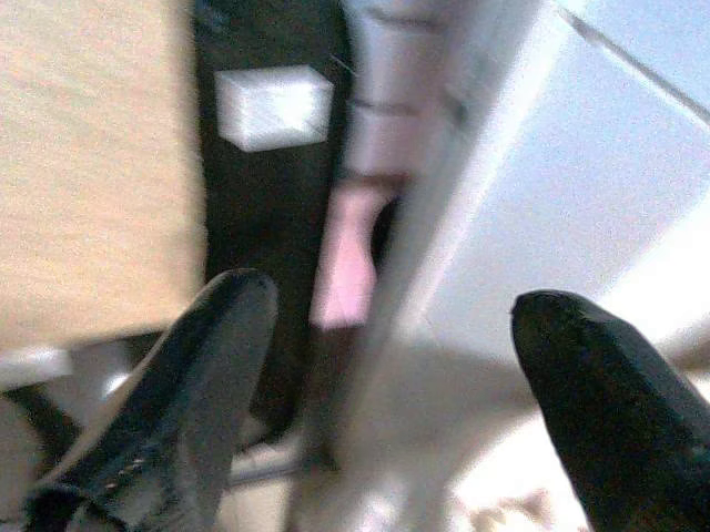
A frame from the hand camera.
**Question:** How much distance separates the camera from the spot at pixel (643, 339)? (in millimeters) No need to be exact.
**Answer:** 73mm.

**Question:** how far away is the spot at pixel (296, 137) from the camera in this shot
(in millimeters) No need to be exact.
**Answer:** 302mm.

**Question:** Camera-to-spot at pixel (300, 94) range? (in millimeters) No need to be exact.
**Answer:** 279mm.

